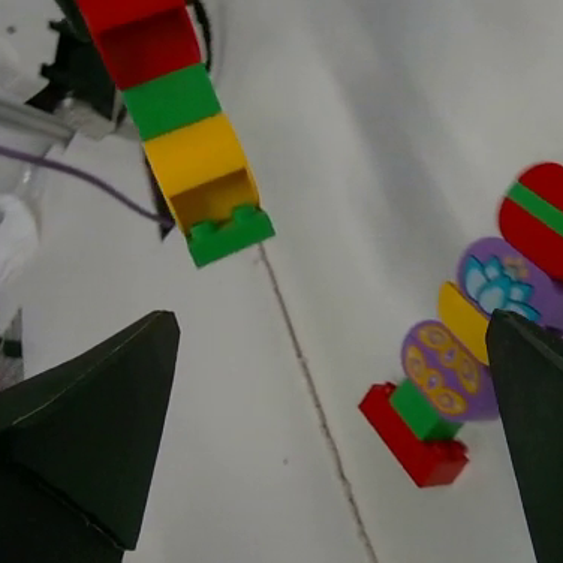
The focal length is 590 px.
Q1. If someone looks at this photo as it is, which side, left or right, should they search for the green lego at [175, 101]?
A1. left

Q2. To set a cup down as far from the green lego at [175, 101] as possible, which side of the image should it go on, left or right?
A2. right

